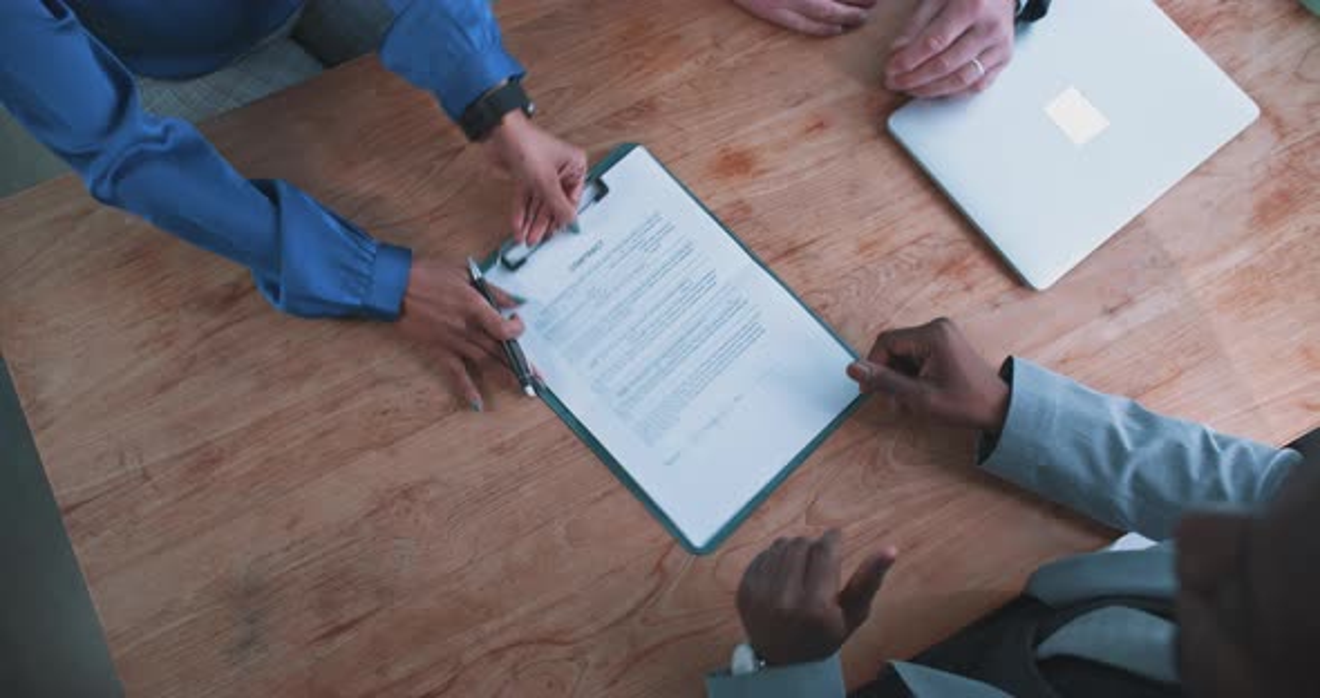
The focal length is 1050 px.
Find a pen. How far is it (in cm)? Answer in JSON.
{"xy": [508, 345], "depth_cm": 90.3}
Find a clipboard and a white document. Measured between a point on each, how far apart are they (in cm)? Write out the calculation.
Clipboard: at (585, 430), depth ≈ 90.2 cm
White document: at (676, 347), depth ≈ 92.0 cm
Offset across the image ≈ 10.6 cm
Depth offset = 92.0 − 90.2 = 1.8 cm
Total distance = √(offset across the image² + depth offset²) = √(10.6² + 1.8²) = 10.8 cm
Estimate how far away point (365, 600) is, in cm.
86.1
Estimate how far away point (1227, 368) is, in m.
0.944
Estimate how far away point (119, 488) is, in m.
0.871
